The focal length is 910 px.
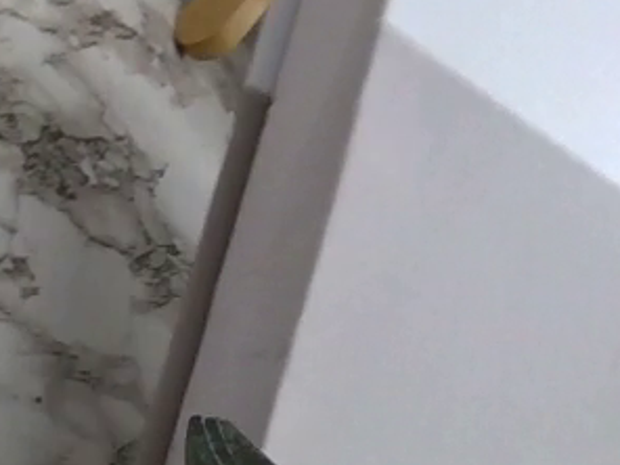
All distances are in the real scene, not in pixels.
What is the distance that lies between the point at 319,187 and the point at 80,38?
0.17 metres

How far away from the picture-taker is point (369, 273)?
17.1 cm

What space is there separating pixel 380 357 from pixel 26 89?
14.8cm

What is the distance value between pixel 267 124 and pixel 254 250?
1.07 inches

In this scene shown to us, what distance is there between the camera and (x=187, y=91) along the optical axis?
37.8 centimetres

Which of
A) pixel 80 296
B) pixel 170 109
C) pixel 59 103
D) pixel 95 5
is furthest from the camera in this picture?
pixel 170 109

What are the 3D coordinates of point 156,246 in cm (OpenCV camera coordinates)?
(-5.4, 0.5, 31.1)

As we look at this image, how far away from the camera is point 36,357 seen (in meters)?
0.23

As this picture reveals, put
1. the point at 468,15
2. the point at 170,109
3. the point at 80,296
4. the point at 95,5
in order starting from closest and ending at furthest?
the point at 468,15, the point at 80,296, the point at 95,5, the point at 170,109

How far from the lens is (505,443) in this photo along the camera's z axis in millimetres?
192

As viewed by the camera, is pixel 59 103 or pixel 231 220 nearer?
pixel 231 220

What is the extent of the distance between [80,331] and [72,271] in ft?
0.06

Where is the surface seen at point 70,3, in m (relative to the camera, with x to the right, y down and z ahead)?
(-0.081, -0.078, 0.305)

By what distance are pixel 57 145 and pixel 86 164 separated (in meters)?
0.01

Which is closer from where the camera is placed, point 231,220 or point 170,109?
point 231,220

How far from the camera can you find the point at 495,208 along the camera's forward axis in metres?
0.19

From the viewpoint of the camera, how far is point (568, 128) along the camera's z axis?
0.688 ft

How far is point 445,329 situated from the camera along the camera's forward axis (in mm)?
182

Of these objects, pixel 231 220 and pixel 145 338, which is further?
pixel 145 338

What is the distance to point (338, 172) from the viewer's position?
0.17 meters

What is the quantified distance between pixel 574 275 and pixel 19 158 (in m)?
0.14

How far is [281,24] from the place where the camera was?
0.636 feet

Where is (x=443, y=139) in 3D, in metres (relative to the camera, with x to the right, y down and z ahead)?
(0.024, -0.017, 0.185)
